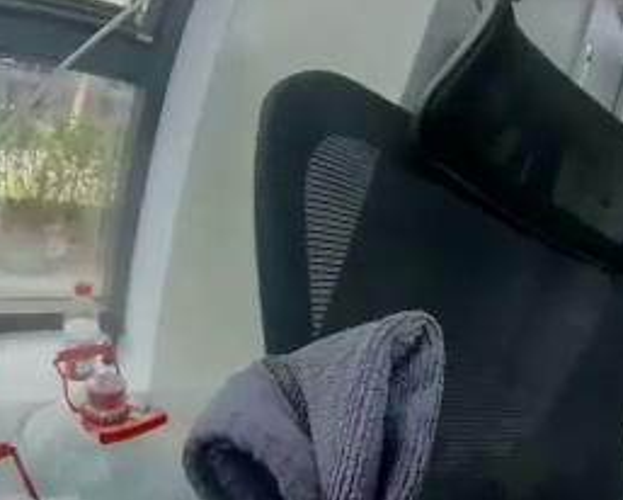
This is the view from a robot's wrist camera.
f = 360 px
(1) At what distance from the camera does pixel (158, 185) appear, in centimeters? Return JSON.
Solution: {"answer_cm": 76.5}
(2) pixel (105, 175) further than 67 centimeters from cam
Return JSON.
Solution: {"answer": true}
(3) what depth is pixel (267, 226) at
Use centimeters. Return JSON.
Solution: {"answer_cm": 22.1}
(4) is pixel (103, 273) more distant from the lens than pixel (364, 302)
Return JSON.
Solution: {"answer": true}
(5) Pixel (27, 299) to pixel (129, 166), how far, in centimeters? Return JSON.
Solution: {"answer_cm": 41.9}
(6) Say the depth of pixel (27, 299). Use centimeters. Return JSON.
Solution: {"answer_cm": 81.0}
